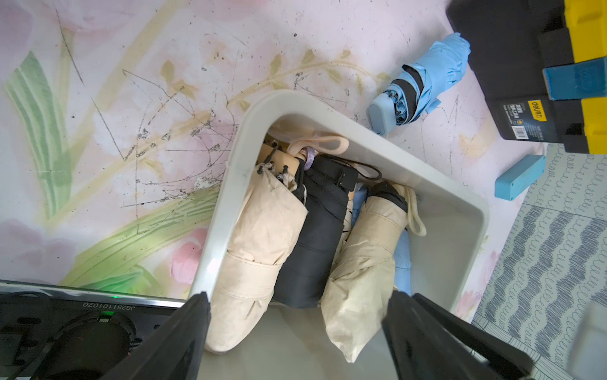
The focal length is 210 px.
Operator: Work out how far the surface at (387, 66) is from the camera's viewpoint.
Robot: 321 millimeters
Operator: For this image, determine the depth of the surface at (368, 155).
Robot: 173 millimeters
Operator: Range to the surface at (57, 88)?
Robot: 184 millimeters
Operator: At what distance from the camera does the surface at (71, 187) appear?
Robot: 201 millimeters
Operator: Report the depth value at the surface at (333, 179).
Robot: 233 millimeters
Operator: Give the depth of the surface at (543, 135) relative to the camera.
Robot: 418 millimeters
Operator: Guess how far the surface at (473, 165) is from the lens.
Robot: 471 millimeters
